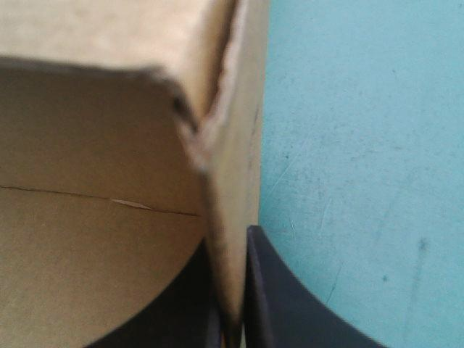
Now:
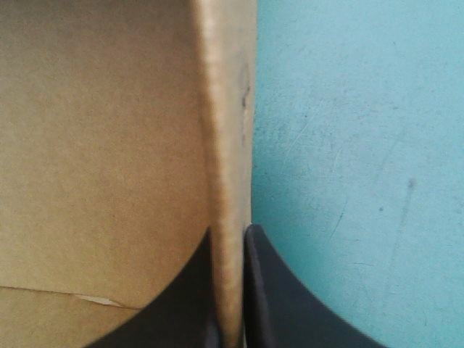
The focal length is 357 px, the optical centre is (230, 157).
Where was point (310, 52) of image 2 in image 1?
[293, 81]
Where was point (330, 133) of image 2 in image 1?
[318, 178]
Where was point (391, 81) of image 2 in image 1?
[391, 115]
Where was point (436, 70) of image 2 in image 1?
[446, 103]
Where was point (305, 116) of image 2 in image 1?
[287, 156]
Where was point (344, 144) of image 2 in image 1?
[336, 192]
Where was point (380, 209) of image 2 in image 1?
[384, 278]
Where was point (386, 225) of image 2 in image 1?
[392, 302]
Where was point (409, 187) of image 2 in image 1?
[421, 250]
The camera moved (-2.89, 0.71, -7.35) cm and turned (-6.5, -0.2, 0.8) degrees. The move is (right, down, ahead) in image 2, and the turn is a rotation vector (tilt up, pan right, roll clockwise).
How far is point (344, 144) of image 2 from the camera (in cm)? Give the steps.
Same point in image 1: (336, 192)
Lens distortion: small
With the camera's turn undone = (336, 192) rotated by (6.5, 0.2, -0.8) degrees = (337, 150)
Shift in x = 337 - 344 = -7 px, too small to triangulate
Estimated depth ≈ 36.1 cm
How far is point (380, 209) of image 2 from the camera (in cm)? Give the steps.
Same point in image 1: (384, 278)
Lens distortion: small
With the camera's turn undone = (384, 278) rotated by (6.5, 0.2, -0.8) degrees = (382, 232)
Shift in y = 232 - 209 = 23 px
Pixels from centre = 232 - 157 = 75 px
Depth = (focal length × move down - pixels from centre × move ahead) / shift = (357 × 0.71 - 75 × (-7.35)) / 23 = (253.47 - (-551.25)) / 23 = 804.72 / 23 = 35.0 cm
